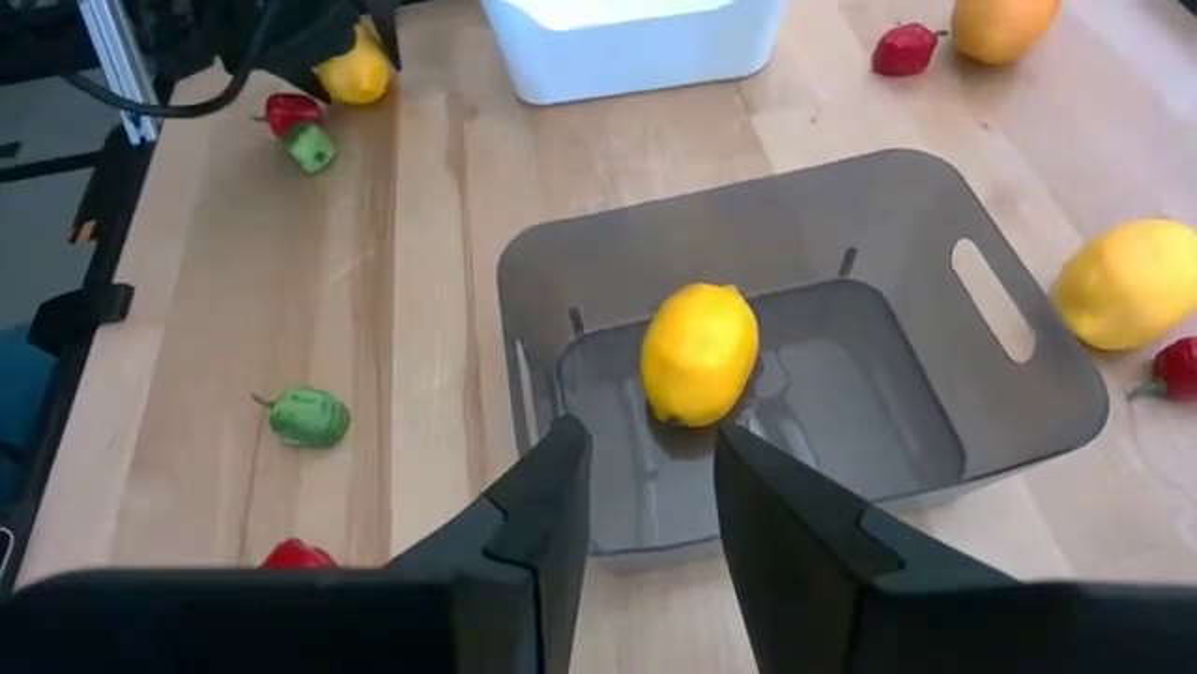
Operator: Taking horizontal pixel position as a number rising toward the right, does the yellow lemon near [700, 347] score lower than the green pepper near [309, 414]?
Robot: No.
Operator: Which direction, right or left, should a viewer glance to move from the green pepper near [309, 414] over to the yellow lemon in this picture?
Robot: Right.
